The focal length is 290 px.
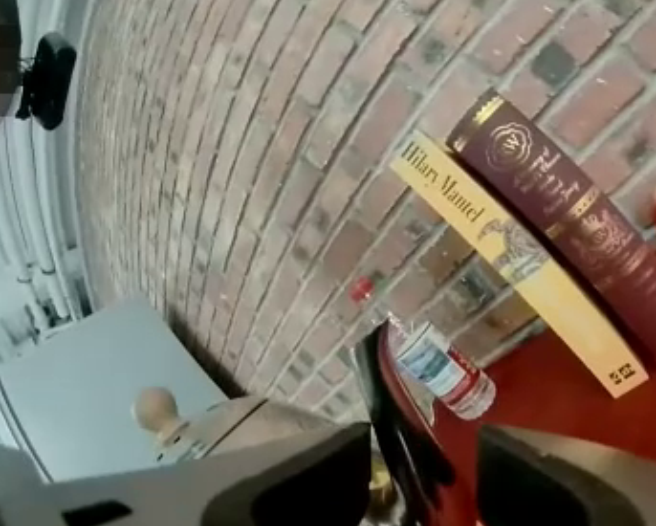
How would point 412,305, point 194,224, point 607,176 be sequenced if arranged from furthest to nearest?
point 194,224
point 412,305
point 607,176

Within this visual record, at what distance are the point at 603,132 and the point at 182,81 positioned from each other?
0.729 m

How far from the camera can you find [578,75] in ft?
0.633

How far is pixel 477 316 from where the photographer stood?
0.346 metres

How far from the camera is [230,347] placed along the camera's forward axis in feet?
2.618

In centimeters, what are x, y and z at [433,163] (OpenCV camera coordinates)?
(6.2, -6.3, 16.8)

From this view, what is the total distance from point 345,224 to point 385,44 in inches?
9.63

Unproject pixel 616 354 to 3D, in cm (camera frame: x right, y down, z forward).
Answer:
(18.8, 6.1, 12.4)

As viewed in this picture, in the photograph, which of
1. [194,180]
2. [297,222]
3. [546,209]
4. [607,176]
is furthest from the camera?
[194,180]

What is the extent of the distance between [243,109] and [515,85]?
1.367 ft

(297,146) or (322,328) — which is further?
(322,328)

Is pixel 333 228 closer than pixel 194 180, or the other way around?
pixel 333 228

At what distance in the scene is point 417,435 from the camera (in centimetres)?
8.8

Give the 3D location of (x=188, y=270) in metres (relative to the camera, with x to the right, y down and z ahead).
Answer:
(-0.372, 0.017, 0.784)

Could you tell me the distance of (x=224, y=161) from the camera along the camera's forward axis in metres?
0.549

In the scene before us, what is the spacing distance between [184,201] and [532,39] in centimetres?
71.3

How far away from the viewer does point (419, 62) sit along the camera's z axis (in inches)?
11.48

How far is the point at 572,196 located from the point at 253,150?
47.9cm

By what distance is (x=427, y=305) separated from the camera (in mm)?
388

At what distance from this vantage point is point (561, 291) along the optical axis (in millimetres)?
140

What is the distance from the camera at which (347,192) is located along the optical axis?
409 mm

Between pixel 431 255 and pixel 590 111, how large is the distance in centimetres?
25.3
